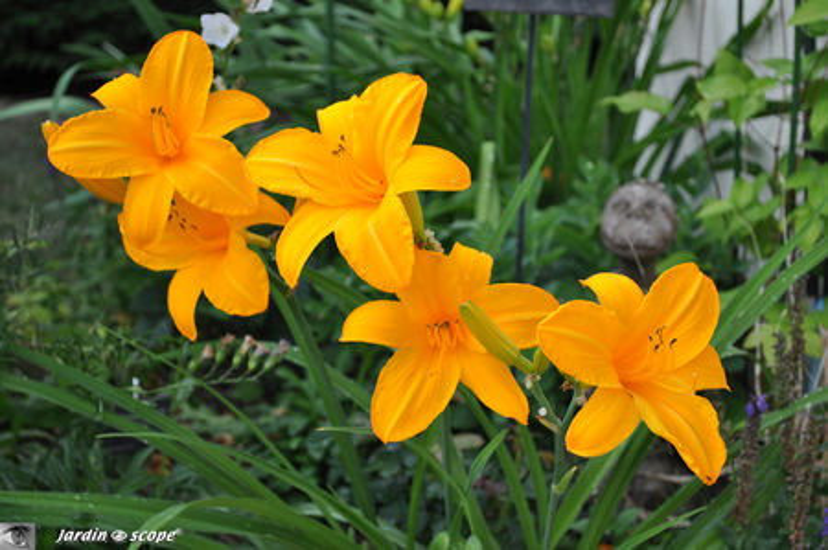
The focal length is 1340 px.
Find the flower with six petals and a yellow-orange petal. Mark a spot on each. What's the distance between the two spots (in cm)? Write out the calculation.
Flower with six petals: at (357, 181), depth ≈ 71.0 cm
Yellow-orange petal: at (103, 146), depth ≈ 72.6 cm
Difference across the image ≈ 14.0 cm
Depth difference = 72.6 − 71.0 = 1.6 cm
Total distance = √(difference across the image² + depth difference²) = √(14.0² + 1.6²) = 14.1 cm
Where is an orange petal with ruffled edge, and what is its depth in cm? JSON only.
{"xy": [179, 80], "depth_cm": 73.6}
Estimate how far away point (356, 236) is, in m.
0.682
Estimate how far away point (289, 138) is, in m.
0.716
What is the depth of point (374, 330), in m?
0.708
